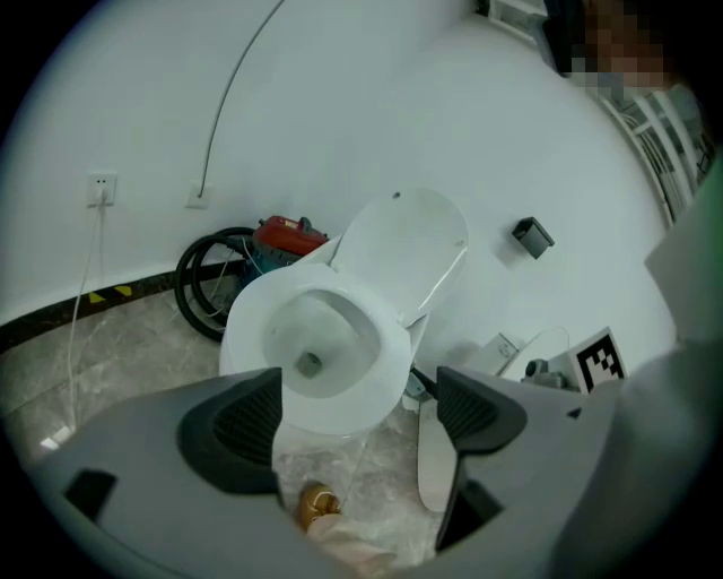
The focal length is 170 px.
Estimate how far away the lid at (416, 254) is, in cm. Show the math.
Physical span: about 35.5 cm
Edges: (362, 210), (452, 284)
Span in pixels = sqrt((452 - 362)^2 + (284 - 210)^2) = 117 px
Depth = focal length * physical span / span in pixels = 170 * 35.5 / 117 = 51.6 cm
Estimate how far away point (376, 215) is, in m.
0.51
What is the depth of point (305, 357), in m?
0.51
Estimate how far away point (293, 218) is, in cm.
96.1
